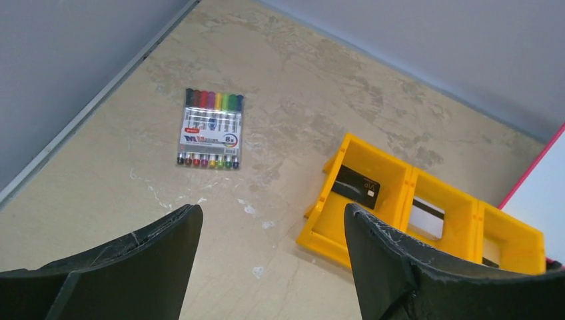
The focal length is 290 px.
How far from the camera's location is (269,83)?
0.555m

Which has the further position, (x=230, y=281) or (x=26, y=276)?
(x=230, y=281)

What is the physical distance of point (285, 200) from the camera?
0.459 metres

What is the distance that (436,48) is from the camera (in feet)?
2.040

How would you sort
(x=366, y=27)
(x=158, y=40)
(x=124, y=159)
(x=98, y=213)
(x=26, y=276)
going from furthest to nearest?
1. (x=366, y=27)
2. (x=158, y=40)
3. (x=124, y=159)
4. (x=98, y=213)
5. (x=26, y=276)

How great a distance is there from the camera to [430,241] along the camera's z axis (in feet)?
1.567

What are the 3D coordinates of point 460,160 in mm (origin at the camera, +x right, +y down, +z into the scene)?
(357, -5, 585)

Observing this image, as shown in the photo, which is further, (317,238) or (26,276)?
(317,238)

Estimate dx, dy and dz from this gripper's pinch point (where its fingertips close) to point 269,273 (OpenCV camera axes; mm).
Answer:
(-17, 132, 259)

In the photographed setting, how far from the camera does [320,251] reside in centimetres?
40.3

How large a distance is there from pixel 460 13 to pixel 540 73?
0.214 m

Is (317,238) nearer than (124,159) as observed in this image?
Yes

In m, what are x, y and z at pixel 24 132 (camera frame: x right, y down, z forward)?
(-0.360, -0.042, 0.388)

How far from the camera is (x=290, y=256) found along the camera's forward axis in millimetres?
424

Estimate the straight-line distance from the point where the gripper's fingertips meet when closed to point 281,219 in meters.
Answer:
0.303

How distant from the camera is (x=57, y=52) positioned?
0.387 m

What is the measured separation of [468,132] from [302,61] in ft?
1.301

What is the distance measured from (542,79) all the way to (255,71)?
0.593 metres

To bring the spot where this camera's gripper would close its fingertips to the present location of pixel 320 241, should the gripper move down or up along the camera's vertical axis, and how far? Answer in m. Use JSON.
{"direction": "down", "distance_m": 0.085}

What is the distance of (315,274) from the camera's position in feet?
1.380

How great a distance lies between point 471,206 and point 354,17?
45.8cm

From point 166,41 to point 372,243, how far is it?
1.881ft

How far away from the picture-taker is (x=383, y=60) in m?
0.689

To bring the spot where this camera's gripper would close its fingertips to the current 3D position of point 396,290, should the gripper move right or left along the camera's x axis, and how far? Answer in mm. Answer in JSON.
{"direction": "right", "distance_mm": 39}

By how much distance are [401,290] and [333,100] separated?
20.70 inches

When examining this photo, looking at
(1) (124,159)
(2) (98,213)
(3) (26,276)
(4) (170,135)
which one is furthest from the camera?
(4) (170,135)

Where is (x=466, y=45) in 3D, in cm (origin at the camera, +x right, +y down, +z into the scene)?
(37.5, -24.5, 59.2)
